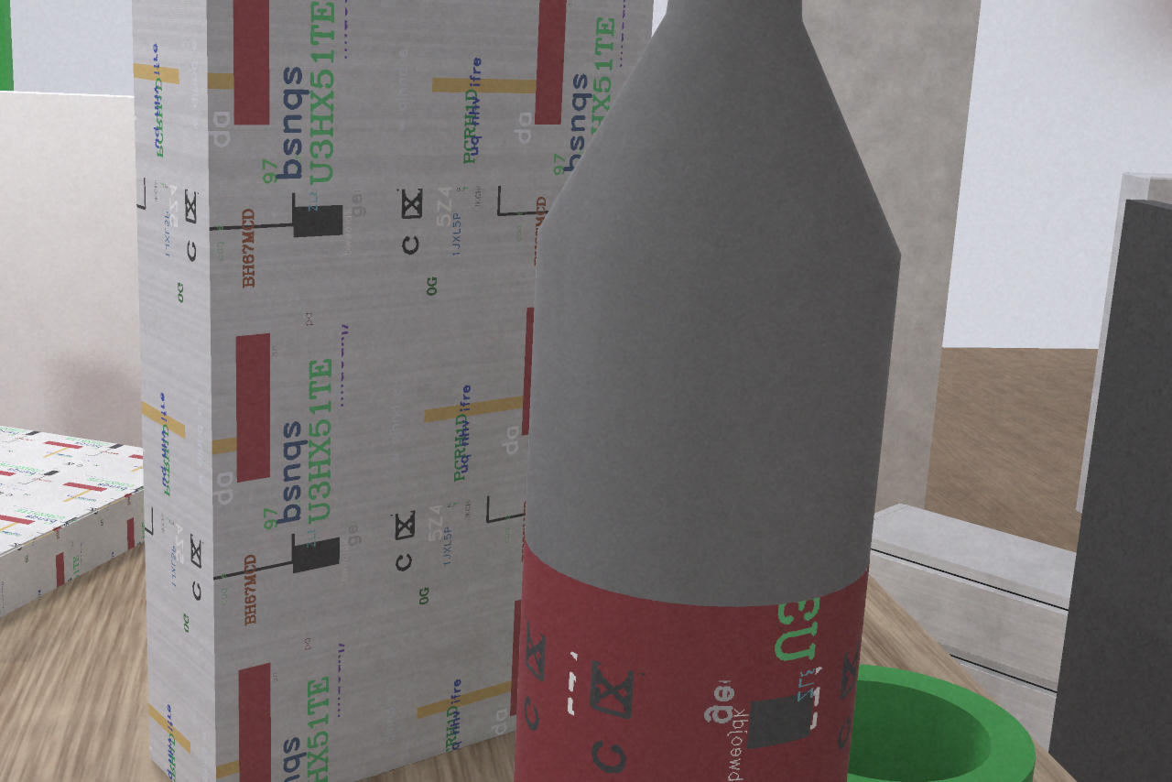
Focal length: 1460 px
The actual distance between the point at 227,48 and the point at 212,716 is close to 22.7 centimeters.
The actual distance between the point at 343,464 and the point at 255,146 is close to 11.7 centimeters.
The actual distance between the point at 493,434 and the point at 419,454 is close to 3.3 centimeters.
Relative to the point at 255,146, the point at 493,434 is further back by 8.7 centimeters.
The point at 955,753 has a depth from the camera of 53.5 centimeters.
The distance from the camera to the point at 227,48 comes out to 45.5 centimeters.
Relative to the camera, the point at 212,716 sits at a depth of 50.8 centimeters.
